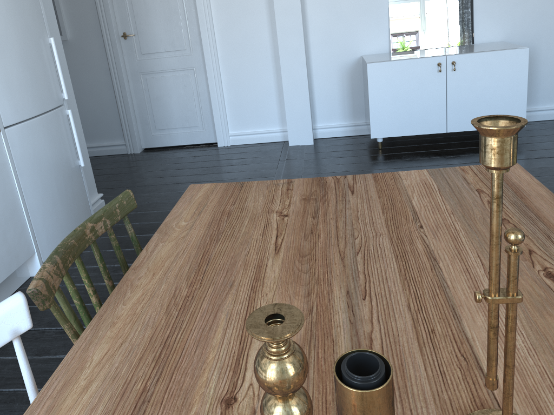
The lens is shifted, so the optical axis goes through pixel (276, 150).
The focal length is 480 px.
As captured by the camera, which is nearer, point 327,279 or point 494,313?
point 494,313

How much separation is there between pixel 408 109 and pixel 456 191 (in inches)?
103

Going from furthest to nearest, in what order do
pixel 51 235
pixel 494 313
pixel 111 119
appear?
pixel 111 119 → pixel 51 235 → pixel 494 313

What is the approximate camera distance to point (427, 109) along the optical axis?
3.78 m

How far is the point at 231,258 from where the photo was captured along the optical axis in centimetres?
107

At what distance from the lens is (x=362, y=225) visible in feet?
3.81

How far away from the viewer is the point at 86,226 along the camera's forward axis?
1104 mm

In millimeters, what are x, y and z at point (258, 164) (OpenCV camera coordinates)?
(-151, 114, 3956)

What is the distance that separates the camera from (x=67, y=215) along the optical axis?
2.78m

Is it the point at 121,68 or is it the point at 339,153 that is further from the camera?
the point at 121,68

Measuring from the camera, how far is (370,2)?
4.11m

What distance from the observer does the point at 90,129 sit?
4712mm

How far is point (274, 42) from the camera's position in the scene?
14.1 ft

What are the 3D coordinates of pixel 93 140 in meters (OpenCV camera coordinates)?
(-1.82, -0.11, 4.74)

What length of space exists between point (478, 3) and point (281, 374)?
4.22 metres

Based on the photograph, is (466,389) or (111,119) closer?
(466,389)

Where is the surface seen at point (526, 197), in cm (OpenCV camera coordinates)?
(63, 12, 120)

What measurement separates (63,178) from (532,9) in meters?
3.85

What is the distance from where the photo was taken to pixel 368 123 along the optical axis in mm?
4091

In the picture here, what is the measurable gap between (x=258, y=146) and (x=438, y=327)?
3723 mm

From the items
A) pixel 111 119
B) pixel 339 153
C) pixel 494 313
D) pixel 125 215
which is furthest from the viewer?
pixel 111 119

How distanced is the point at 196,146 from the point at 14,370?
118 inches

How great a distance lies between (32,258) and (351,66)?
295 centimetres
